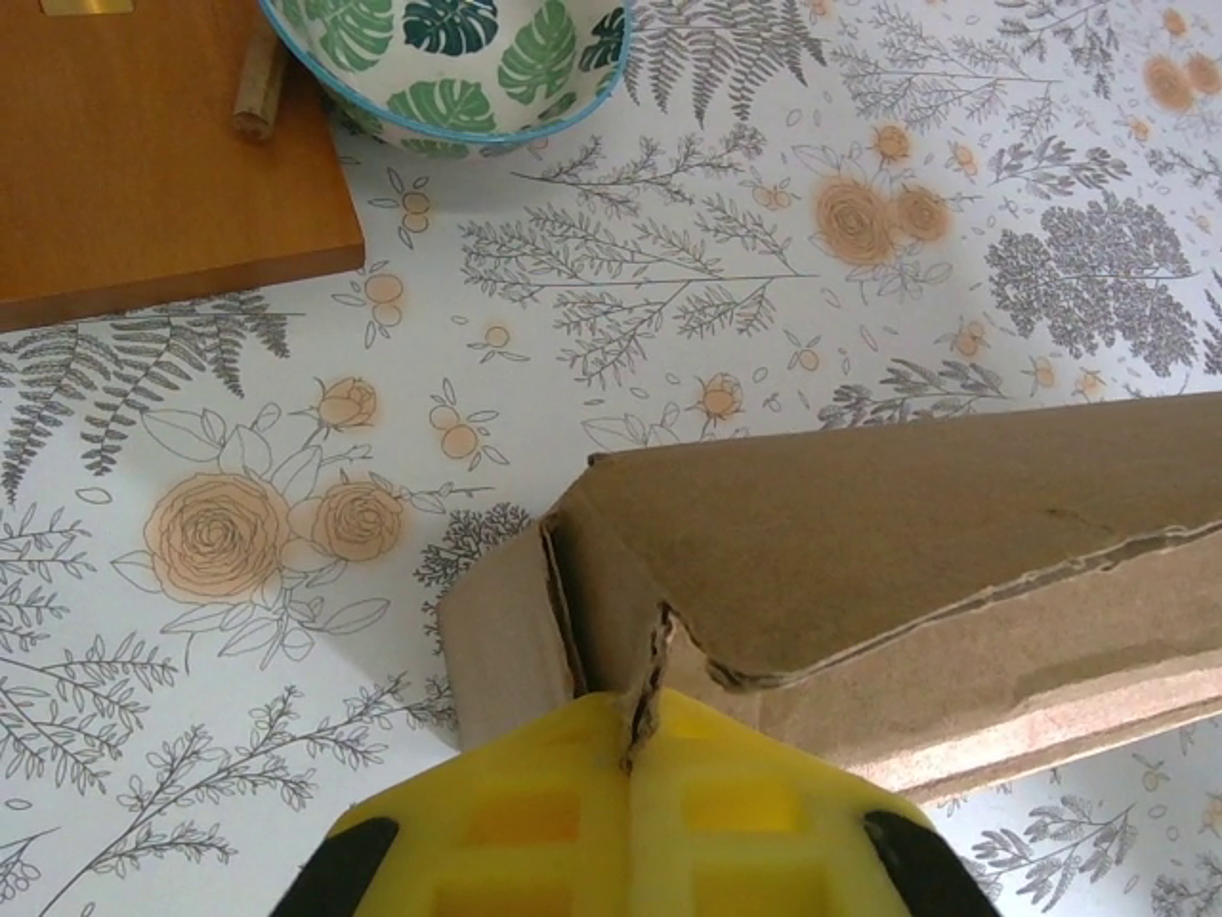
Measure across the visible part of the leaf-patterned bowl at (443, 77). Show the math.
Actual size ≈ 9.5 cm
Edge pixels: (319, 79), (619, 79)
Apparent size = 619 - 319 = 300 px
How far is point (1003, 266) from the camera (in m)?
0.369
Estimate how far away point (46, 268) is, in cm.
21.4
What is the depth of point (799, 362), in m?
0.314
